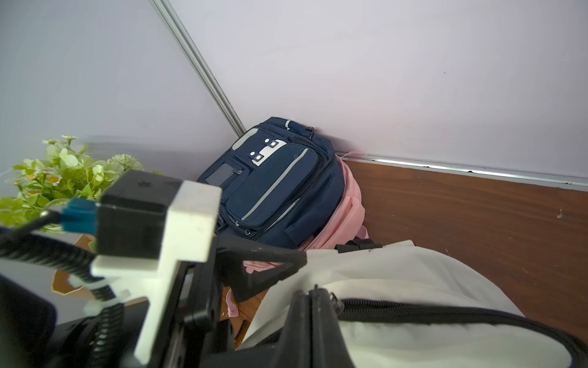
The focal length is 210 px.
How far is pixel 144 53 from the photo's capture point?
572 mm

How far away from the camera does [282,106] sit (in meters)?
0.621

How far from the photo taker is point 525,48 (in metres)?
0.295

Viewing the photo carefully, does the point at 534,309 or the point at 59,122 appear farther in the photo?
the point at 59,122

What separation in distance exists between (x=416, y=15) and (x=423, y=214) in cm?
35.1

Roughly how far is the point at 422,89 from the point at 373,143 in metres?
0.169

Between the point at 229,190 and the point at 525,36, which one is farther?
the point at 229,190

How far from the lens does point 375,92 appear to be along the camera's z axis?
0.449m

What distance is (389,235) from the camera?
0.460 m

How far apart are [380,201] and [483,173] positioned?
0.216 m

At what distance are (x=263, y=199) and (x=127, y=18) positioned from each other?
56.4 cm

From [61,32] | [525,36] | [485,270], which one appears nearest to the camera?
[525,36]

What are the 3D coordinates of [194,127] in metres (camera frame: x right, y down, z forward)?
(-0.348, -0.176, 0.721)

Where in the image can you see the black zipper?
(414, 310)

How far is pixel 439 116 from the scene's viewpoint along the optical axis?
420 mm

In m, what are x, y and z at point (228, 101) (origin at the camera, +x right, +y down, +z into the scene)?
(-0.241, -0.269, 0.746)

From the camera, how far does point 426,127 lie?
44.9 centimetres

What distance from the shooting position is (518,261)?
13.87 inches
